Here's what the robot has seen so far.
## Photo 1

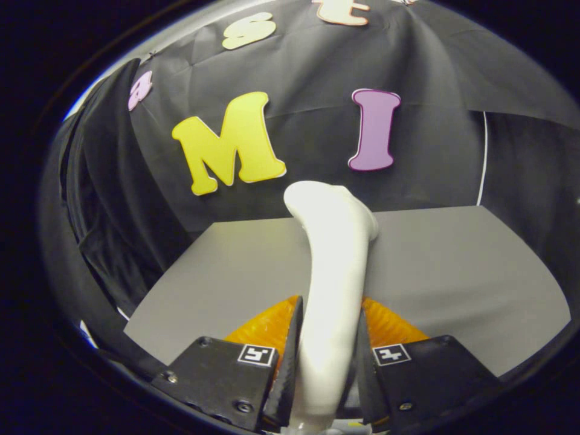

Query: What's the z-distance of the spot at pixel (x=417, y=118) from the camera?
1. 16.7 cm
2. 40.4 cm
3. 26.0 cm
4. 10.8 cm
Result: 2
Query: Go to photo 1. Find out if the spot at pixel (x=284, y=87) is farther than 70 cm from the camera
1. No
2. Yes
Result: 1
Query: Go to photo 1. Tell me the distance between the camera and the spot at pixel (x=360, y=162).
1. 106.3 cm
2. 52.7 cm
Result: 2
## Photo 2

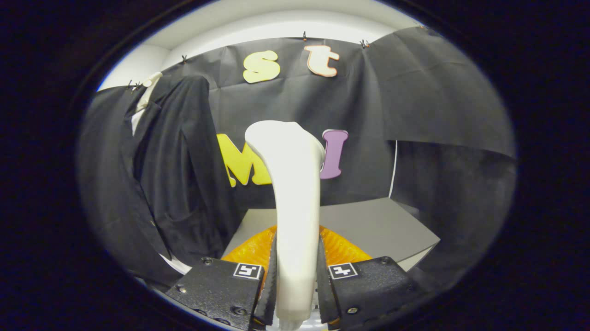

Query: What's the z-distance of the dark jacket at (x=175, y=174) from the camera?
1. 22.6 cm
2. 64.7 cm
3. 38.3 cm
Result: 1
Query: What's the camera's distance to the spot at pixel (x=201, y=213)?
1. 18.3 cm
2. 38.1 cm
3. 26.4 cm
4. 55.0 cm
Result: 3
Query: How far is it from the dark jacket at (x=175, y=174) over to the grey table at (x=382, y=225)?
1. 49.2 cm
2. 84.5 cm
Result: 1
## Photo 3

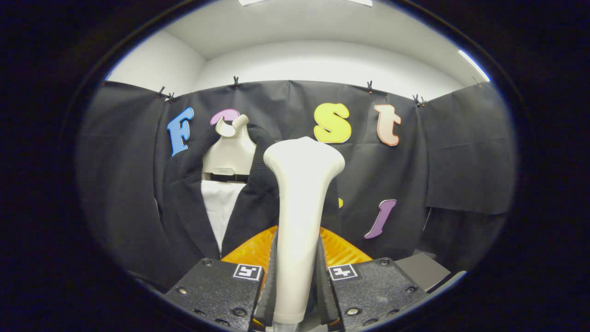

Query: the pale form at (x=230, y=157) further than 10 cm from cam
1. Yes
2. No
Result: 1
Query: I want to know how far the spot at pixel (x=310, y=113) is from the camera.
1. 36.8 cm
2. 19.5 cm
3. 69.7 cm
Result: 3
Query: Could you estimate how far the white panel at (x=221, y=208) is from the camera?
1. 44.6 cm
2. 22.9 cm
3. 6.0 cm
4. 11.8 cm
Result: 2
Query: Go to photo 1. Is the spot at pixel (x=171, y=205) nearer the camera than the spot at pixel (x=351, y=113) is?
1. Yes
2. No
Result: 2
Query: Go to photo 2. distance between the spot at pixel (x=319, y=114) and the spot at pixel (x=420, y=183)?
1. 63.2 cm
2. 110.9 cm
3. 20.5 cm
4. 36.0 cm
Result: 1
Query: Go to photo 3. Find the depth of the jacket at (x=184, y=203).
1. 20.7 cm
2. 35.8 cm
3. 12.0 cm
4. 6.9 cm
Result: 1
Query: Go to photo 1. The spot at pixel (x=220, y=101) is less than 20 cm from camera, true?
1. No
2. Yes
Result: 1
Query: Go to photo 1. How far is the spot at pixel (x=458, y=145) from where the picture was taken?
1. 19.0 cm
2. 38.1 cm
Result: 2
